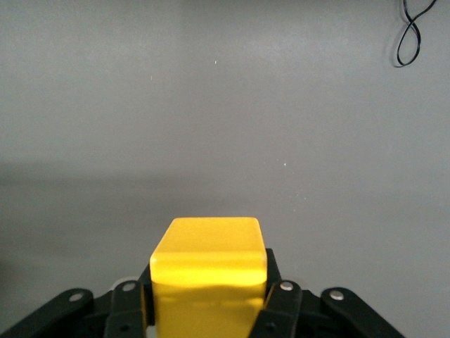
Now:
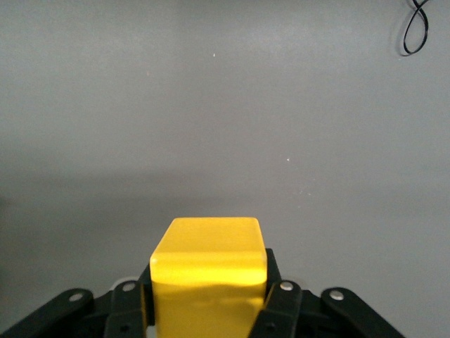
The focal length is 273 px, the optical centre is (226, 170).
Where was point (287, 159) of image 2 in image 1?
[284, 164]
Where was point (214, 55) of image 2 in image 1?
[216, 62]
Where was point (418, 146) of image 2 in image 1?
[411, 153]
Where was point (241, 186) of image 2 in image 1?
[239, 189]
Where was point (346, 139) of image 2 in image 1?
[342, 145]
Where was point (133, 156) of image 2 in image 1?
[135, 158]
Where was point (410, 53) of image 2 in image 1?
[404, 64]
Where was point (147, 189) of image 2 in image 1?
[147, 190]
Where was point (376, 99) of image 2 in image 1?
[371, 108]
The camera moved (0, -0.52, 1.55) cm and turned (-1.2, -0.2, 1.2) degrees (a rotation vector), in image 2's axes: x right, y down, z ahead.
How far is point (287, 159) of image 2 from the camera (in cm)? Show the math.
Match in image 1: (284, 164)
Lens distortion: small
Corrected for the turn = (284, 164) rotated by (1.2, 0.2, -1.2) degrees = (285, 157)
Shift in x = 285 - 287 = -2 px, too small to triangulate
Depth: about 52.7 cm
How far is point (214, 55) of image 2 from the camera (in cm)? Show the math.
Match in image 1: (216, 62)
Lens distortion: small
Corrected for the turn = (216, 62) rotated by (1.2, 0.2, -1.2) degrees = (215, 56)
Shift in x = 215 - 214 = 1 px, too small to triangulate
Depth: about 47.4 cm
